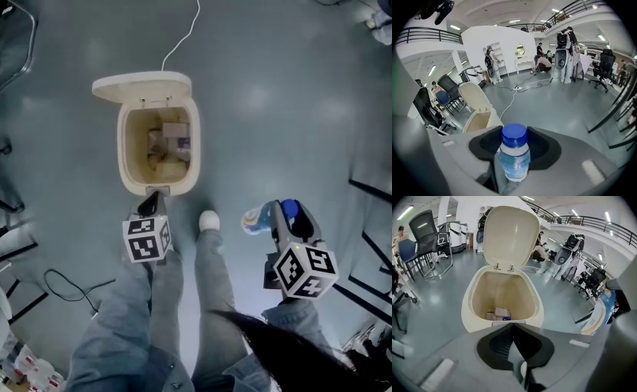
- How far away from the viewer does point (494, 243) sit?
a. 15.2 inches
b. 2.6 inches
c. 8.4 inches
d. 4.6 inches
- c
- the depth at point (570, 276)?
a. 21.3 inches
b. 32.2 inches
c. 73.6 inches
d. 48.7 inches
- c
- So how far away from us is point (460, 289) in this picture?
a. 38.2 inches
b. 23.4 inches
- b
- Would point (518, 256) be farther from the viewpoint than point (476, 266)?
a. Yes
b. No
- b
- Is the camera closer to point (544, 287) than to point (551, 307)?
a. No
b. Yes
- a
